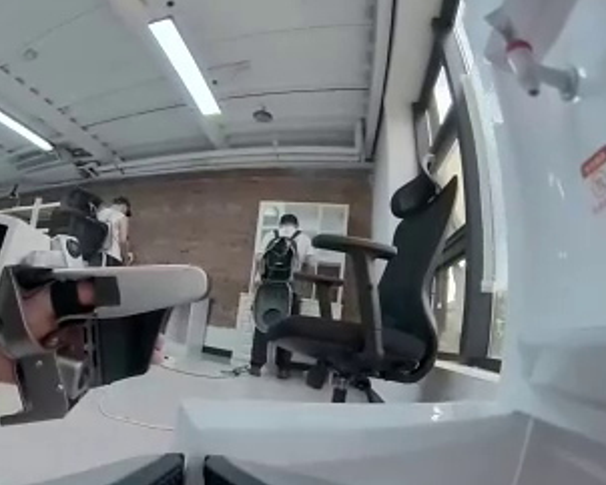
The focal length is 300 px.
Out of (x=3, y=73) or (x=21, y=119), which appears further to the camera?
(x=21, y=119)

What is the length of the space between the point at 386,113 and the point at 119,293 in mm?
3771

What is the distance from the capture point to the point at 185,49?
9.003 feet

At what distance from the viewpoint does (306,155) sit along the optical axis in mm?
4117

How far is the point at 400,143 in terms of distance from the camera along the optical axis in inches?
131.54

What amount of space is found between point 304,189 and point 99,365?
3949mm

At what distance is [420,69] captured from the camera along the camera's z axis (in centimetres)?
278.7

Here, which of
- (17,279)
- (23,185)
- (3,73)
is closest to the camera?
(17,279)

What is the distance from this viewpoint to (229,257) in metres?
3.864

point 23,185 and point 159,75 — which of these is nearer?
point 159,75

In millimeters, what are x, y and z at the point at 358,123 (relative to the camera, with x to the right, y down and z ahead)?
(735, -1508, 3997)

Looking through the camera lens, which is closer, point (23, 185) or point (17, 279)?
point (17, 279)

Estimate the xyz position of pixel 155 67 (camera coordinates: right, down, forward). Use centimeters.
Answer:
(-159.6, -220.9, 321.6)

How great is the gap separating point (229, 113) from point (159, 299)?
449.5cm

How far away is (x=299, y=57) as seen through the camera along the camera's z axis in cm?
308.2

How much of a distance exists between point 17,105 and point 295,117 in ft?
14.010

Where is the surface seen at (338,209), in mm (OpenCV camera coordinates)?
(431, -405, 3889)

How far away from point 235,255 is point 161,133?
2304mm

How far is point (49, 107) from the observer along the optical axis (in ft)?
11.605

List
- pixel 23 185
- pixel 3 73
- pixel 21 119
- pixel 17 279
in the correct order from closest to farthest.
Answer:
pixel 17 279 → pixel 3 73 → pixel 21 119 → pixel 23 185

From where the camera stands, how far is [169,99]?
148.38 inches

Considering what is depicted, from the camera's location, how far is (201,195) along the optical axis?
415.9cm

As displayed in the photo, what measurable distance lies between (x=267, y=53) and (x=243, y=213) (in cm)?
192.3
